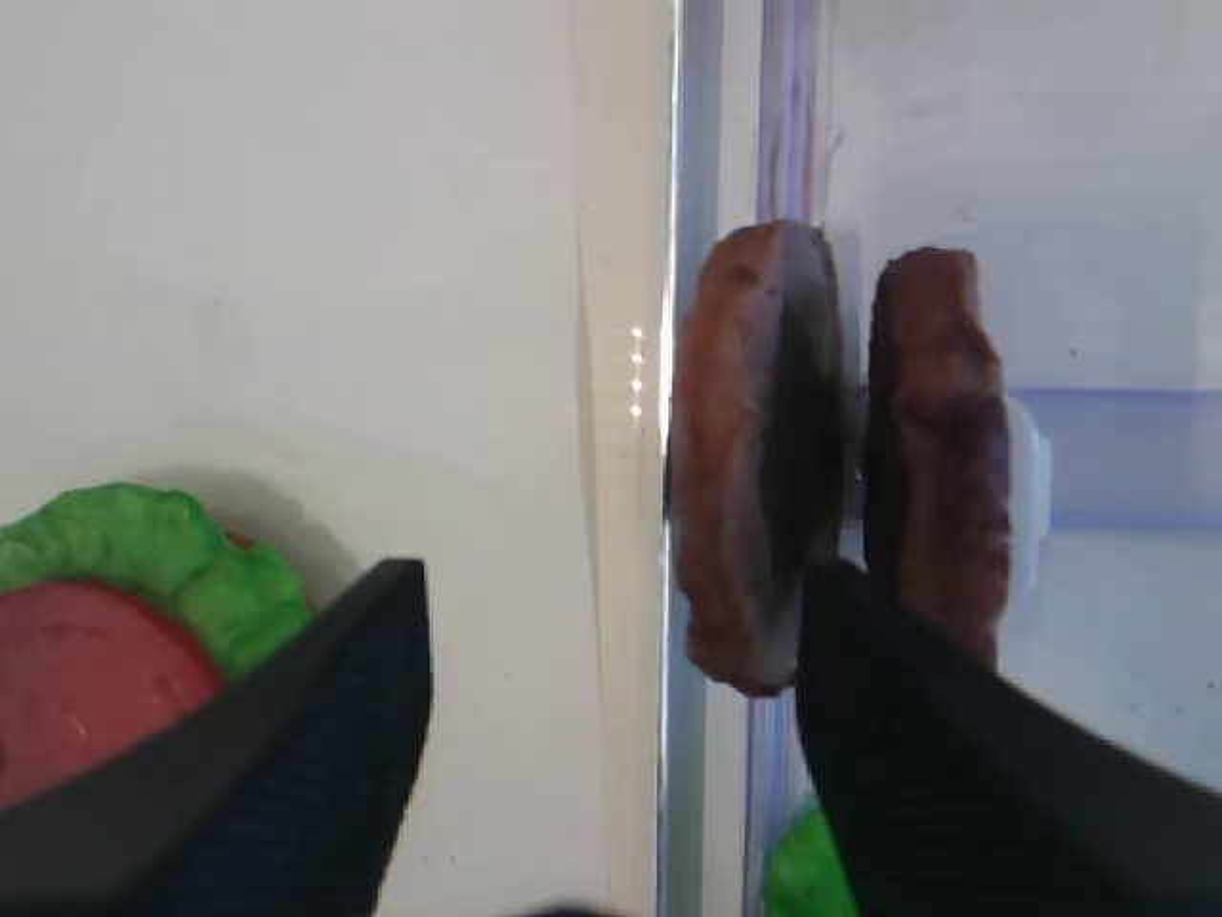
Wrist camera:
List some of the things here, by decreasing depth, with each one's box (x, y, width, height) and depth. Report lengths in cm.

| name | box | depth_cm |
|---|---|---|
| red toy tomato slice | [0, 583, 221, 225] | 24.5 |
| green toy lettuce | [0, 483, 311, 197] | 24.3 |
| clear plastic container | [747, 0, 475, 911] | 22.0 |
| brown toy meat patty | [668, 222, 178, 473] | 15.5 |
| brown toy meat patty | [863, 248, 147, 419] | 14.1 |

